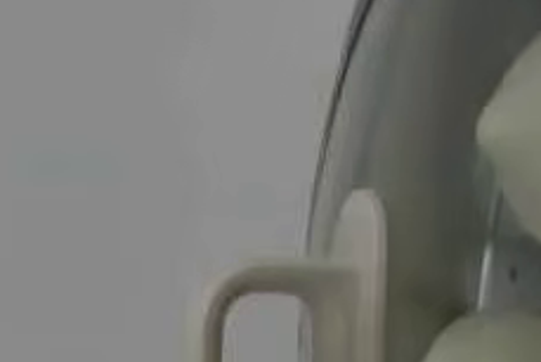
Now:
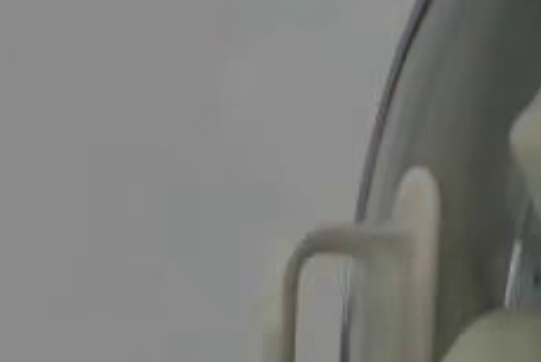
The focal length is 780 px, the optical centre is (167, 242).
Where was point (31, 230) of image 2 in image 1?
out of view
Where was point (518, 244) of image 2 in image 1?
[489, 244]
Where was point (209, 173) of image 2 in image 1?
[162, 166]
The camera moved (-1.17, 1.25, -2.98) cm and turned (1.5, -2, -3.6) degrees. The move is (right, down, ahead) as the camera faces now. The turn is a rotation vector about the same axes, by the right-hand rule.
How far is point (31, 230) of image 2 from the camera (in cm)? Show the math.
Match in image 1: out of view, so can't triangulate
Depth ≈ 53.7 cm
